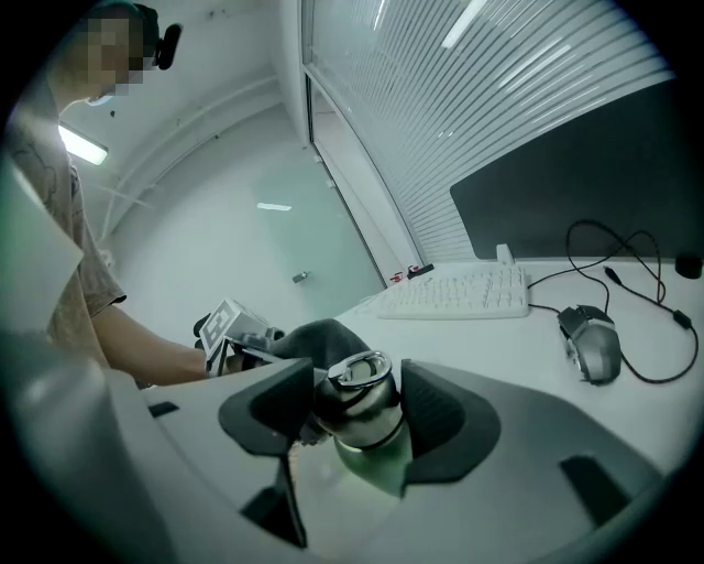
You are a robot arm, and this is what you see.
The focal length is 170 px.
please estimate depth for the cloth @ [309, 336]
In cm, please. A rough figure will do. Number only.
14
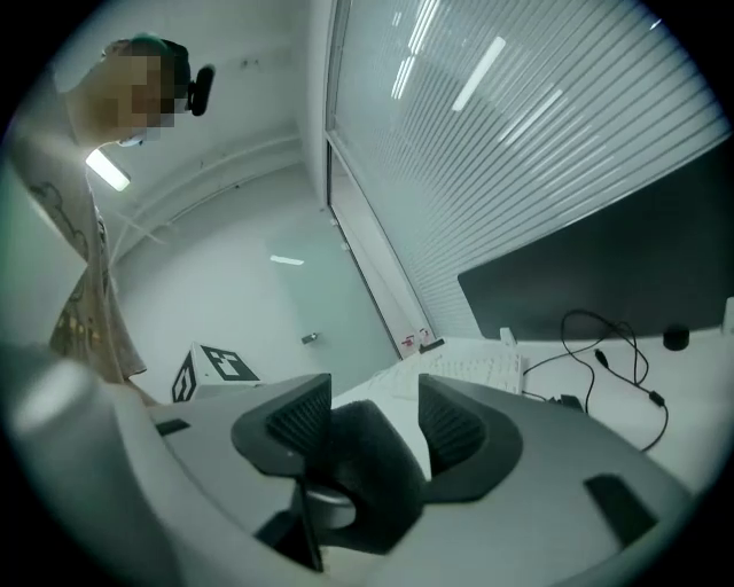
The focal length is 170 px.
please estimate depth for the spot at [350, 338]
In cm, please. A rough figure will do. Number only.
180
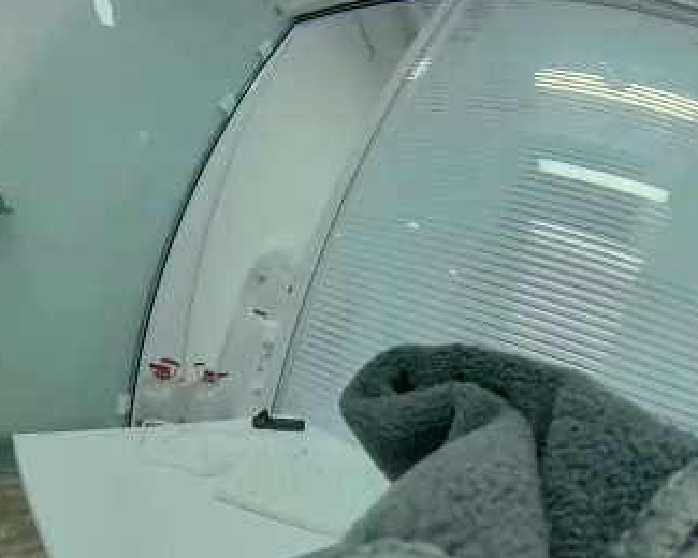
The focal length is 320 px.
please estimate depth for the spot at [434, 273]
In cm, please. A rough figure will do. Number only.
74
